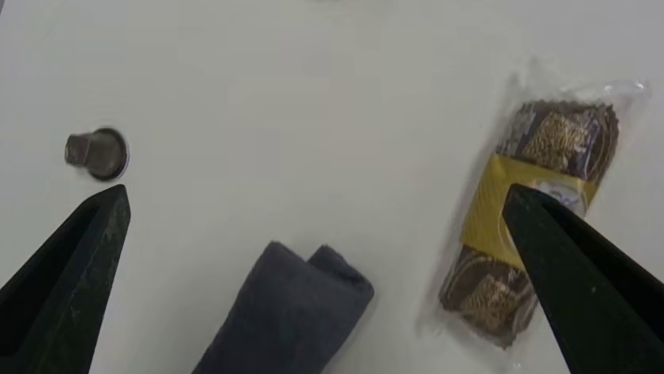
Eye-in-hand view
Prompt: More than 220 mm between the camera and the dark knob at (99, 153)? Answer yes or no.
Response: yes

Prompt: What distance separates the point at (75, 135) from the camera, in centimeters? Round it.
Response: I'd estimate 31 cm.

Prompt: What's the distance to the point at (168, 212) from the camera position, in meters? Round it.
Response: 0.32 m.

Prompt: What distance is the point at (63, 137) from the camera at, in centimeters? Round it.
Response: About 35 cm.

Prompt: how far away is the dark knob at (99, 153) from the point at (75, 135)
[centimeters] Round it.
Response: I'd say 2 cm.

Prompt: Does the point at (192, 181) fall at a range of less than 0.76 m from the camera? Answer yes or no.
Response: yes

